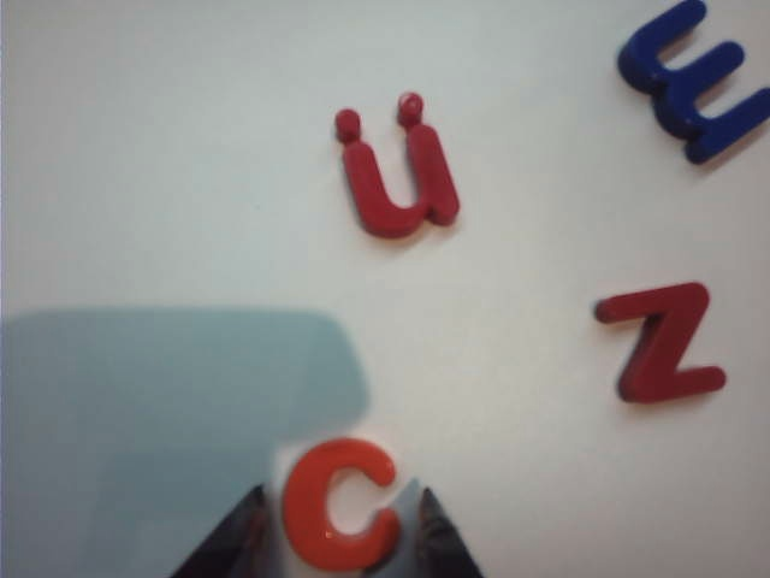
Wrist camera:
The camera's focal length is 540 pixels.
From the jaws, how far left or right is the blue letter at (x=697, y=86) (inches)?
Should be 3.0 in to the right.
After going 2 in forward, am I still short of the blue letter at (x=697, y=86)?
yes
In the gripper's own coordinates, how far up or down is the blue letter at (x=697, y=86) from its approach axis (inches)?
Move the gripper 2.4 in up.
